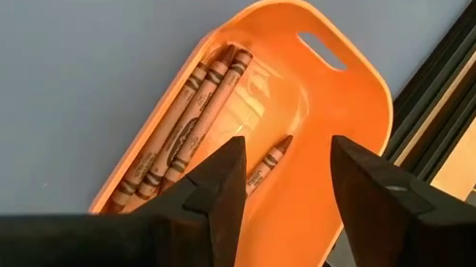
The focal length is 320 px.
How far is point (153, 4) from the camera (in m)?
0.153
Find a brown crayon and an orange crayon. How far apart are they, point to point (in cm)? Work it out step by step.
Brown crayon: pixel (186, 124), depth ≈ 16.2 cm
Orange crayon: pixel (272, 158), depth ≈ 19.1 cm
Gap across the image ≈ 5.1 cm
Depth gap = 19.1 - 16.2 = 2.9 cm
Distance = √(gap across the image² + depth gap²) = √(5.1² + 2.9²) = 5.9 cm
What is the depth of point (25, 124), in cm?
13.6
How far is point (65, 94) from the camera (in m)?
0.141
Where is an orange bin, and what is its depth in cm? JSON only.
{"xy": [299, 98], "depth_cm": 19.7}
